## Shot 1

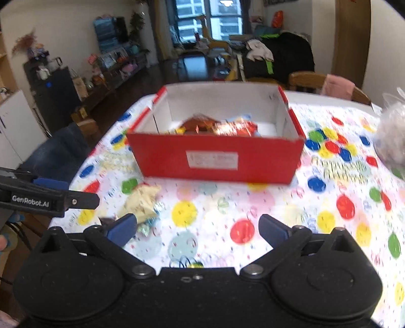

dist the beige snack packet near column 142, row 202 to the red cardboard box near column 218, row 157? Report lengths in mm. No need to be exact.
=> 131 millimetres.
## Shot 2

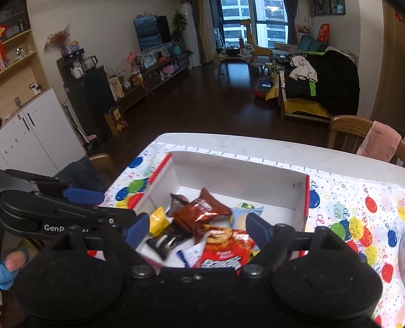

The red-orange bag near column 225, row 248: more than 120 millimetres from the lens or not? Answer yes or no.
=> Yes.
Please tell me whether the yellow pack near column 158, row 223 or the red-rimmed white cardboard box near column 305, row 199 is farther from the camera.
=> The yellow pack.
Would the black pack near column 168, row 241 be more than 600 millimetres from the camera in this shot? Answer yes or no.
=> No.
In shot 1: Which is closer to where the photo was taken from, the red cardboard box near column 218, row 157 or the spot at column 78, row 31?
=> The red cardboard box near column 218, row 157.
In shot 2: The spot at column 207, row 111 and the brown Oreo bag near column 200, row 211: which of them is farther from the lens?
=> The spot at column 207, row 111.
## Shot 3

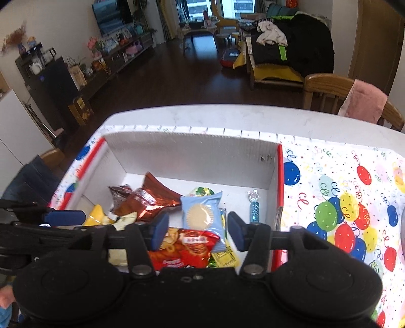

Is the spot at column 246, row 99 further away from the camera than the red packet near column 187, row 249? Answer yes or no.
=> Yes.
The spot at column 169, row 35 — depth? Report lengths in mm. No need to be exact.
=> 3573 millimetres.
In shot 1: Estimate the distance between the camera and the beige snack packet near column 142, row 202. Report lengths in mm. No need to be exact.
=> 257 millimetres.
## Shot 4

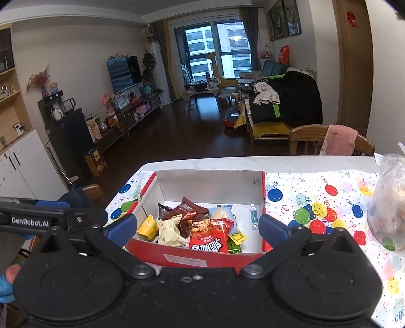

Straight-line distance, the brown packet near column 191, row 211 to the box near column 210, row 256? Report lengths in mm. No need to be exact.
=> 160 millimetres.
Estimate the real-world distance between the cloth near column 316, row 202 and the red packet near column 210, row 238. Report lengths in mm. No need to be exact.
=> 305 millimetres.
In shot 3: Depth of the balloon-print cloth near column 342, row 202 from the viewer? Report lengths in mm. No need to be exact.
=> 256 millimetres.
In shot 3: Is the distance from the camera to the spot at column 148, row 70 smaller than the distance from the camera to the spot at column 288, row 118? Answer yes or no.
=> No.
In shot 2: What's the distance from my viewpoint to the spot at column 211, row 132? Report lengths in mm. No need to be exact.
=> 1920 millimetres.
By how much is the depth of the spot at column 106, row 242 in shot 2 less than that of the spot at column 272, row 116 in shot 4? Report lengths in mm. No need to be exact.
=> 1706 millimetres.
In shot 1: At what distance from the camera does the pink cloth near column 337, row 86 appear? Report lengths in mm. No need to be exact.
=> 644 millimetres.
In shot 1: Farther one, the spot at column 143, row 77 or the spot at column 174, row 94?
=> The spot at column 143, row 77.
